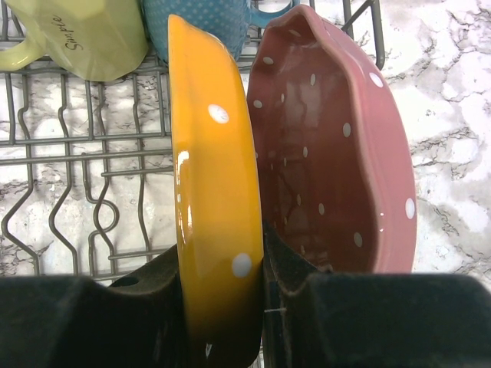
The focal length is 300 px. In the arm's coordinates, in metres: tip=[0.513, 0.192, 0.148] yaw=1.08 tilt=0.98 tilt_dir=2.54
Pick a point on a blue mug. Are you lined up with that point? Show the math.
Blue mug: at (227, 19)
Where the gripper would land if lowered vertically: (236, 225)
Error right in the image ≈ 0.001 m
Error up in the image ≈ 0.139 m
Image right, in the arm's axes = (cos(yaw), sin(yaw)) = (cos(1.08), sin(1.08)) = (0.471, 0.882)
Image up, in the arm's axes = (-sin(yaw), cos(yaw)) = (-0.882, 0.471)
Move = error right × image right + error up × image up = 0.001 × (0.471, 0.882) + 0.139 × (-0.882, 0.471) = (-0.122, 0.066) m
Target = tip + move = (0.513, 0.192) + (-0.122, 0.066) = (0.391, 0.258) m
Length of the move = √((-0.122)² + 0.066²) = 0.139 m
Lined up (within 0.02 m)? 0.139 ≥ 0.02, so no
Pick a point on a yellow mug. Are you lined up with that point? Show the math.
Yellow mug: at (94, 38)
Where the gripper would land if lowered vertically: (236, 225)
Error right in the image ≈ -0.086 m
Error up in the image ≈ 0.121 m
Image right, in the arm's axes = (cos(yaw), sin(yaw)) = (cos(1.08), sin(1.08)) = (0.471, 0.882)
Image up, in the arm's axes = (-sin(yaw), cos(yaw)) = (-0.882, 0.471)
Move = error right × image right + error up × image up = -0.086 × (0.471, 0.882) + 0.121 × (-0.882, 0.471) = (-0.147, -0.019) m
Target = tip + move = (0.513, 0.192) + (-0.147, -0.019) = (0.366, 0.173) m
Length of the move = √((-0.147)² + (-0.019)²) = 0.148 m
Lined up (within 0.02 m)? 0.148 ≥ 0.02, so no
